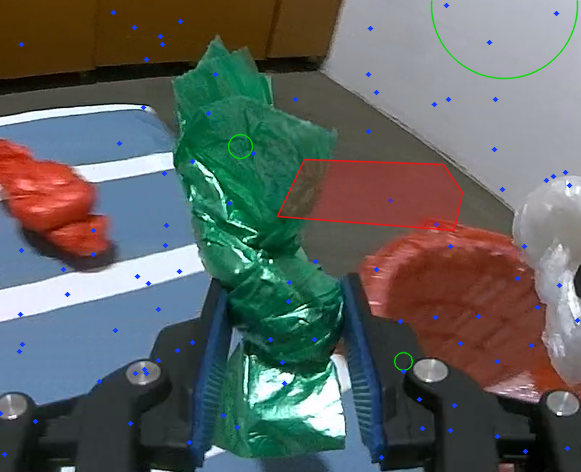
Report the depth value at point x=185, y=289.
~31.1cm
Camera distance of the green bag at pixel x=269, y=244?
~11.1cm
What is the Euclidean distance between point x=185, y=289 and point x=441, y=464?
~27.1cm
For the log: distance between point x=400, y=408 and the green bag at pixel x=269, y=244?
~5.3cm
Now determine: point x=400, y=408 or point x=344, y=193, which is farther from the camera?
point x=344, y=193
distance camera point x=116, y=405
~6.8cm
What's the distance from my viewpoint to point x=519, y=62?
~134.4cm
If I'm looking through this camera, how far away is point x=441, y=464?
~5.7cm
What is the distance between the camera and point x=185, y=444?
~6.5cm
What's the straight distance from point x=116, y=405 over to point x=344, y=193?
~133.8cm
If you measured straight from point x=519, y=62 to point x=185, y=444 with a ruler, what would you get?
~165.3cm
